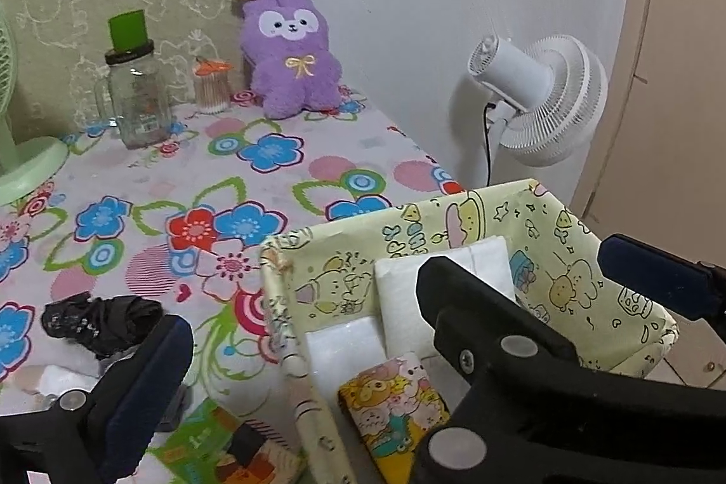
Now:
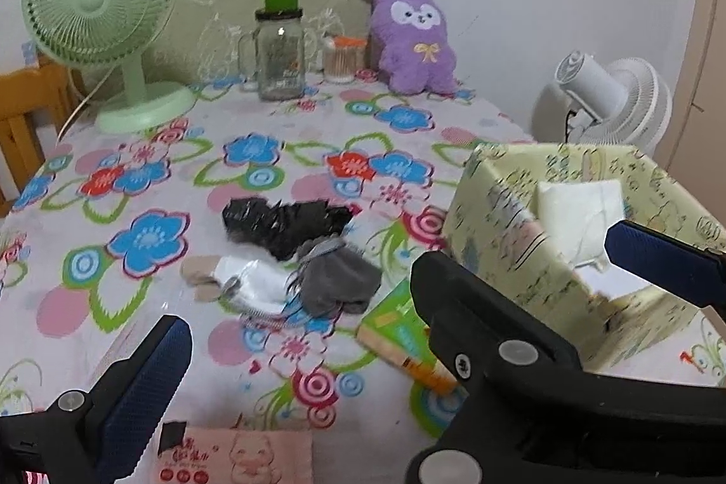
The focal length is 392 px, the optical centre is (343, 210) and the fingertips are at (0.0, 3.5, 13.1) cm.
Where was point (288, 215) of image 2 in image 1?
[99, 319]
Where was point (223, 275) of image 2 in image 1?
[45, 390]
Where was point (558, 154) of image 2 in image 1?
[402, 220]
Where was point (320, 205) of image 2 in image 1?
[126, 308]
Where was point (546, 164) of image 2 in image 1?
[384, 238]
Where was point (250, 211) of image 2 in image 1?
[60, 320]
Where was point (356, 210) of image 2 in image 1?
[186, 294]
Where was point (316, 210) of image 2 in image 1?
[122, 314]
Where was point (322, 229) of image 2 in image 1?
[127, 337]
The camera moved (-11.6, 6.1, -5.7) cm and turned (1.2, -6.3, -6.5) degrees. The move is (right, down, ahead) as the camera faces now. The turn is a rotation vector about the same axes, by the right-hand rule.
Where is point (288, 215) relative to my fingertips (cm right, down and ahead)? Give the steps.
In image 1: (99, 319)
Lens distortion: too large to triangulate
Depth by eye ≈ 31.4 cm
Right of the camera = (x - centre x) × depth / focal length = (288 - 343) × 31.4 / 392 = -4.4 cm
Down from the camera = (y - centre y) × depth / focal length = (215 - 210) × 31.4 / 392 = 0.4 cm
From the fingertips = (right, down, depth) - fingertips = (-4.4, 0.4, 31.4) - (0.0, 3.5, 13.1) = (-4.4, -3.1, 18.3) cm
Would closing now pinch that exact spot? no
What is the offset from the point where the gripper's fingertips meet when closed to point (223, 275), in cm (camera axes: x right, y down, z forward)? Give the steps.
In image 1: (45, 390)
Lens distortion: too large to triangulate
Depth by eye ≈ 27.6 cm
Right of the camera ≈ -8.8 cm
Down from the camera ≈ 4.8 cm
From the fingertips = (right, down, depth) - fingertips = (-8.8, 4.8, 27.6) - (0.0, 3.5, 13.1) = (-8.8, 1.3, 14.5) cm
Would closing now pinch that exact spot? no
